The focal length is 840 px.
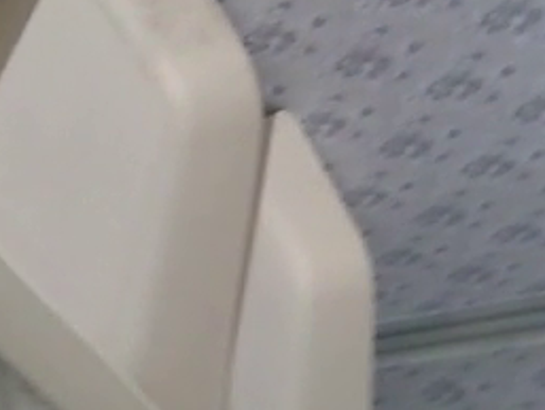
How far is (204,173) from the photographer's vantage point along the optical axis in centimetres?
69.6

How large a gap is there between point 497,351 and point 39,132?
681 millimetres

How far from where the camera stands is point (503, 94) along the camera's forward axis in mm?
773

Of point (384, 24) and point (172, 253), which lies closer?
point (172, 253)

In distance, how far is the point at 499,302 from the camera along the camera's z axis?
1.03 metres

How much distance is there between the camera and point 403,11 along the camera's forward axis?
707 mm

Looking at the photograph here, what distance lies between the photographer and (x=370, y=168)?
2.822 ft

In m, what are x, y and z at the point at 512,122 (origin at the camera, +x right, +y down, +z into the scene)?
(0.221, -0.078, 0.799)

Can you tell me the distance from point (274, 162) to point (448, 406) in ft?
1.29

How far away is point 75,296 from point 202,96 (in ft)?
0.85

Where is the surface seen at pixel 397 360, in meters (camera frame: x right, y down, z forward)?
(0.154, 0.194, 1.079)

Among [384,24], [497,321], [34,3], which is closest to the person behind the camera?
[34,3]

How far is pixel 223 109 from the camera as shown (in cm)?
73.4

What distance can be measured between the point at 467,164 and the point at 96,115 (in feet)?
1.31

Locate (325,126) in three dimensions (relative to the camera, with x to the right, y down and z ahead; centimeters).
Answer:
(5.0, -7.7, 81.6)

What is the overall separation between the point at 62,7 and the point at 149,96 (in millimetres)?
123

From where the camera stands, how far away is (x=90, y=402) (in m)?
0.48

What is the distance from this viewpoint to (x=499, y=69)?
2.463 ft

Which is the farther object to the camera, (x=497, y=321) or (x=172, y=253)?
(x=497, y=321)

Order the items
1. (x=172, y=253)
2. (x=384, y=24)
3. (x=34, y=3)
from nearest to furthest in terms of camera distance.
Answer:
(x=34, y=3) → (x=172, y=253) → (x=384, y=24)

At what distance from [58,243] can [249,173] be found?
18.9 centimetres

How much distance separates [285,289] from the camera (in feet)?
2.90
